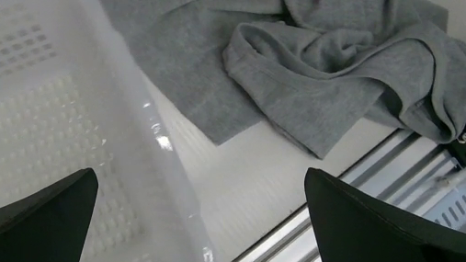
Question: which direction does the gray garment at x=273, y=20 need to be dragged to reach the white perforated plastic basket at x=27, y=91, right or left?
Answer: Left

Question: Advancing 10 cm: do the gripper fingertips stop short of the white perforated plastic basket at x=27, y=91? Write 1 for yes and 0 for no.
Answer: 1

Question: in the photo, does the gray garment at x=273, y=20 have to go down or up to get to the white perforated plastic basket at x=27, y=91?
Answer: Down

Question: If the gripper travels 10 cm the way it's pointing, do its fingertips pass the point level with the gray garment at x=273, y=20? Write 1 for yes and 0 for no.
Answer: 0

